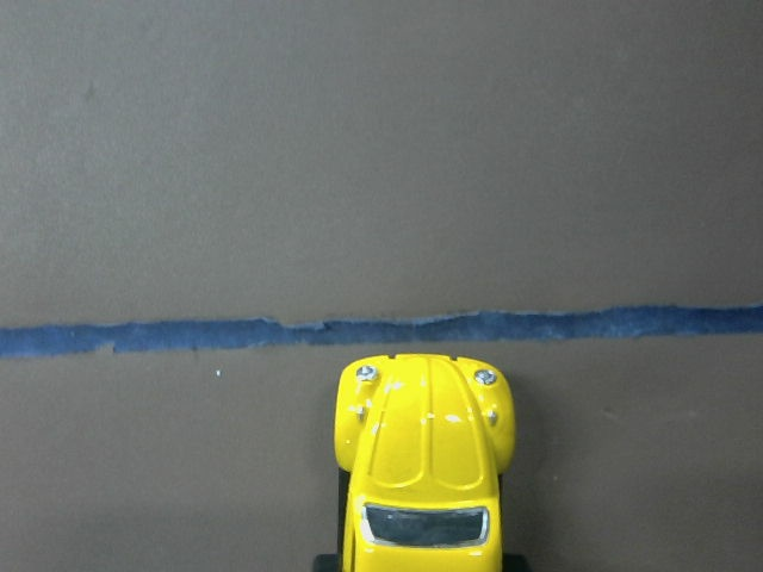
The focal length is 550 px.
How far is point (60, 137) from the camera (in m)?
0.179
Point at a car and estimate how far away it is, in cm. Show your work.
Location: (422, 420)
Edge pixels: (336, 460), (505, 470)
Size in pixels = √((505 - 336)² + (470 - 460)²) = 169 px
Real size ≈ 4.2 cm
Distance = focal length · real size / size in pixels = 550 · 4.2 / 169 = 13.7 cm
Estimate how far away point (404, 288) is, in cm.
17.5
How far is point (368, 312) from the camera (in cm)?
17.5
